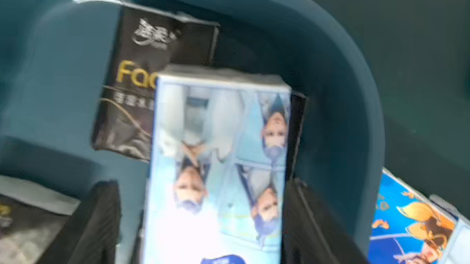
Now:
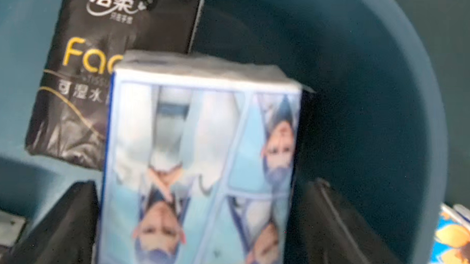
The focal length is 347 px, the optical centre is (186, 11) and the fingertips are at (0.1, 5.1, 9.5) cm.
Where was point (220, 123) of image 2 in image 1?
[231, 112]
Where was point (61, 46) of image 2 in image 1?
[115, 67]
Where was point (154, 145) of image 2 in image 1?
[185, 126]
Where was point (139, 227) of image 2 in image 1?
[176, 184]
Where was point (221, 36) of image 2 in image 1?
[232, 54]
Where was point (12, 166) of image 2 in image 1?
[72, 160]
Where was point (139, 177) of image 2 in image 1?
[175, 149]
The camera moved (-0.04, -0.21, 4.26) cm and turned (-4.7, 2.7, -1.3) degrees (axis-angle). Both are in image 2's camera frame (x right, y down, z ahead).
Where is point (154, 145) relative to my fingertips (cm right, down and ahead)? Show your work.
Same point in image 1: (185, 126)
Lens distortion: small
Corrected for the turn = (185, 126) rotated by (4.7, -2.7, 1.3) degrees = (167, 95)
Disparity in y = 95 - 145 = -50 px
Pixels from centre = 95 - 11 = 84 px
Depth = (focal length · move down - pixels from centre · move ahead) / disparity = (347 · (-0.21) - 84 · 4.26) / (-50) = (-72.87 - 357.84) / (-50) = -430.71 / (-50) = 8.6 cm
Right of the camera ≈ -0.8 cm
Down from the camera ≈ 3.1 cm
Offset = (right, down, depth) - fingertips = (-0.8, 3.1, 8.6) - (0.1, 5.1, 9.5) = (-0.9, -2.0, -0.9) cm
Is that point where the fingertips would close? no
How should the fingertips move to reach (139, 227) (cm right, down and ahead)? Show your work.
Same point in image 1: (176, 184)
Lens distortion: small
Corrected for the turn = (176, 184) rotated by (4.7, -2.7, 1.3) degrees = (157, 150)
Disparity in y = 150 - 227 = -77 px
Pixels from centre = 150 - 11 = 139 px
Depth = (focal length · move down - pixels from centre · move ahead) / disparity = (347 · (-0.21) - 139 · 4.26) / (-77) = (-72.87 - 592.14) / (-77) = -665.01 / (-77) = 8.6 cm
Right of the camera ≈ -1.2 cm
Down from the camera ≈ 5.0 cm
Offset = (right, down, depth) - fingertips = (-1.2, 5.0, 8.6) - (0.1, 5.1, 9.5) = (-1.3, -0.1, -0.9) cm
Is that point where the fingertips would close? yes
